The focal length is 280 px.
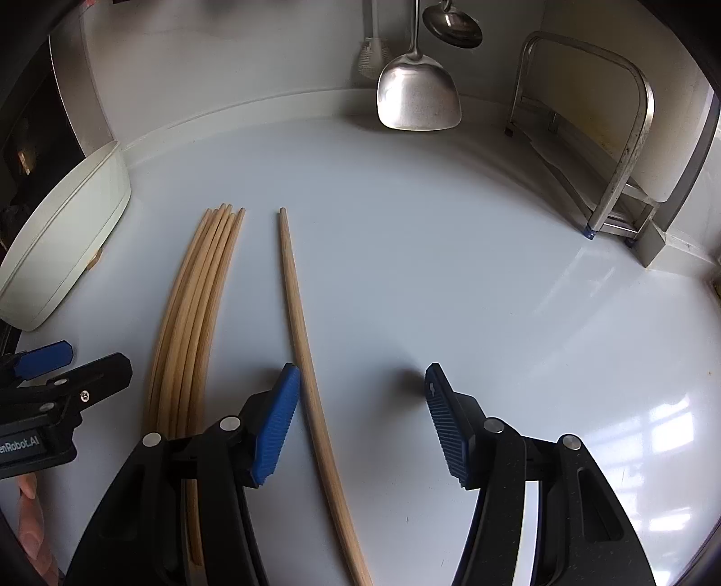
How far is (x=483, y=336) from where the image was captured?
0.443ft

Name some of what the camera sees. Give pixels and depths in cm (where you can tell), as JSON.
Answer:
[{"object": "steel spatula", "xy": [419, 94], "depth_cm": 22.6}, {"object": "metal rack", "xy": [621, 148]}]

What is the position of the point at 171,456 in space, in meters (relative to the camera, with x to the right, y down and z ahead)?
(-0.058, 0.046, 0.061)

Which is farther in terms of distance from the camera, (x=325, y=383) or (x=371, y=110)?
(x=371, y=110)

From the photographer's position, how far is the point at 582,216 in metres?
0.193

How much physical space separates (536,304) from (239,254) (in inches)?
7.58

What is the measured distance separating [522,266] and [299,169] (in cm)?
20.3

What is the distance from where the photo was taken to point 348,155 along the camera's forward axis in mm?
240

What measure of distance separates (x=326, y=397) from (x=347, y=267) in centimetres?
7.6

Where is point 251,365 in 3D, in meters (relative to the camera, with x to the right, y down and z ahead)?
(-0.055, 0.029, 0.130)

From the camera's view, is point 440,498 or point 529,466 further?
point 440,498

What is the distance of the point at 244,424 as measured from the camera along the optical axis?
75 millimetres

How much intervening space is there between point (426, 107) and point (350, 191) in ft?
0.494

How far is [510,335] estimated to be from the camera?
0.134 meters

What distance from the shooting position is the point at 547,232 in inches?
7.01

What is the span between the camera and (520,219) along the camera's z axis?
185 millimetres

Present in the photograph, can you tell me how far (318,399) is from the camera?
0.397 ft

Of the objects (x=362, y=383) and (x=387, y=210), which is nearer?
(x=362, y=383)
